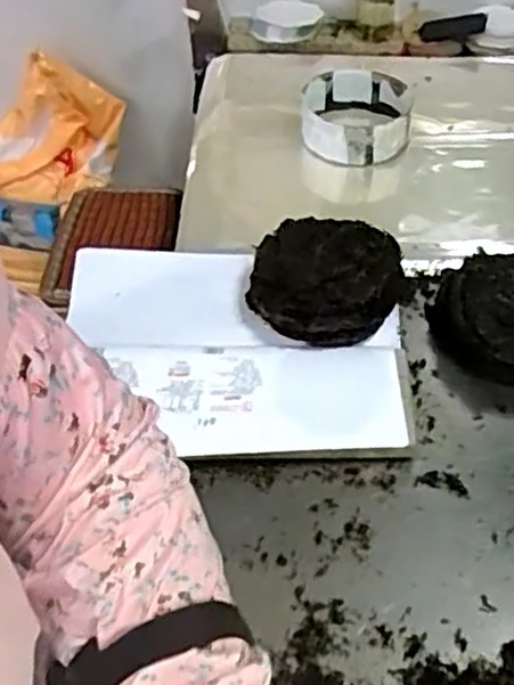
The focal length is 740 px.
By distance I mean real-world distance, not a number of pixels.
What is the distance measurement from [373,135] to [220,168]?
1.122 ft

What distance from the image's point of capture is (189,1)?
1.71 m

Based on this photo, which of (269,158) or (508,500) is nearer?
(508,500)

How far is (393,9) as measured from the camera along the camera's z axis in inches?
62.03

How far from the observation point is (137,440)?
37.5 centimetres

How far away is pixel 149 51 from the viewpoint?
1.82 meters

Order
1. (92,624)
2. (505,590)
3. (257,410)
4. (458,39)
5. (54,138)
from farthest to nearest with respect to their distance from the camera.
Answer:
(54,138) → (458,39) → (257,410) → (505,590) → (92,624)

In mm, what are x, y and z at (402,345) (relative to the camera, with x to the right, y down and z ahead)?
(214, 5, 1065)

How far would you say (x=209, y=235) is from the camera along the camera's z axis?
1.50 m

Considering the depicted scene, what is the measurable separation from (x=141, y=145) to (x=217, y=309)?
39.93 inches

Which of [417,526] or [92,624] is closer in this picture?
[92,624]

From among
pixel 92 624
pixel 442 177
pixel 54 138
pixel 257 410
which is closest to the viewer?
pixel 92 624

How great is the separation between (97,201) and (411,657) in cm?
117.8

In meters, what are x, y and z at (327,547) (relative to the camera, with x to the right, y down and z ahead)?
(0.084, 0.236, 0.867)

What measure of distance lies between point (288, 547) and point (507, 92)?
116.8 centimetres

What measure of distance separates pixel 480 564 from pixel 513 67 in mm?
1175

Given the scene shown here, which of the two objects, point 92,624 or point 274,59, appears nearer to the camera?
point 92,624

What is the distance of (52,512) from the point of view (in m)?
0.36

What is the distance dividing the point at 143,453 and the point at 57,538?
0.05 metres

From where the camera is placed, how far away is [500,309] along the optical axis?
39.78 inches

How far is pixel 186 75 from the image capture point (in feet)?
5.98

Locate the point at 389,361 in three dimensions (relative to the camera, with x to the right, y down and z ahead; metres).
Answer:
(0.184, 0.026, 1.011)

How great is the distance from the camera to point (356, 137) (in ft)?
4.22
